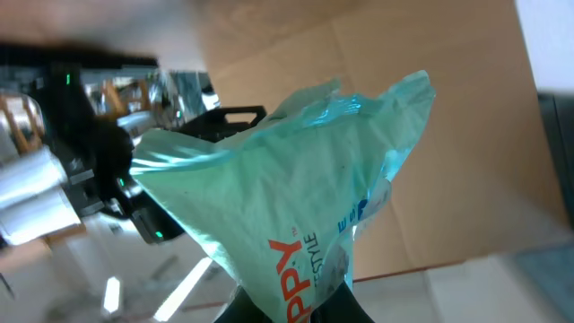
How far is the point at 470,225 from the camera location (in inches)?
32.45

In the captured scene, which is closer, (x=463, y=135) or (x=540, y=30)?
(x=540, y=30)

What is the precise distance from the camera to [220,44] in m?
0.657

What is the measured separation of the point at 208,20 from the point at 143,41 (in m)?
0.113

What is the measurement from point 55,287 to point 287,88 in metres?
3.735

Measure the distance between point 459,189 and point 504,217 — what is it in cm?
14.1

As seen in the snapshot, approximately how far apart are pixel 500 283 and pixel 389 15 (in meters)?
0.873

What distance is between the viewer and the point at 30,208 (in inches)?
16.15

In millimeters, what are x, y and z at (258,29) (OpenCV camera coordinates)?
(-69, -299, 655)

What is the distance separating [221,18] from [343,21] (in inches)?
15.80

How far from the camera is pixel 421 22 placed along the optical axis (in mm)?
729

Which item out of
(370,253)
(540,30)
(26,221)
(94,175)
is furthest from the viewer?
(370,253)

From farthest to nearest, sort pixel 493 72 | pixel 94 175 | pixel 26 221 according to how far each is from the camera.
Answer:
pixel 493 72 > pixel 26 221 > pixel 94 175

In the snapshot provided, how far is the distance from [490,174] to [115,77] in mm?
902

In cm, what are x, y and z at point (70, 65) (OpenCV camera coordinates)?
(-30.2, -13.3, 39.8)

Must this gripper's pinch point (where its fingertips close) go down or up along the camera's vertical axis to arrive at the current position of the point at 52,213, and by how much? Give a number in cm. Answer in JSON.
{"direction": "down", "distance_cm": 3.9}

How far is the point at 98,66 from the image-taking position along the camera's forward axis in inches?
17.58

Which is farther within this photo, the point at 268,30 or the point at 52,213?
the point at 268,30

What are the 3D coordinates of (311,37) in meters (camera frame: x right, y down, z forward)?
(0.062, -0.347, 0.811)

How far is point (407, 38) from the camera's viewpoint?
2.445ft

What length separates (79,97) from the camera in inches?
15.31

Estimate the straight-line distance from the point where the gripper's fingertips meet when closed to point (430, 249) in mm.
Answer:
918

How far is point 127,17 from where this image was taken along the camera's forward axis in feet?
1.224

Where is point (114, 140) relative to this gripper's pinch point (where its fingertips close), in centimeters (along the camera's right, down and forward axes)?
(-23.3, -6.2, 29.1)

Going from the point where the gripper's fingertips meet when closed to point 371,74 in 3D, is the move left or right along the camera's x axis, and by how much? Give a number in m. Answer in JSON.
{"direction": "right", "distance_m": 0.225}

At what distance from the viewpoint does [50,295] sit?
3053 millimetres

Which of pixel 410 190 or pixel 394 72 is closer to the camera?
pixel 394 72
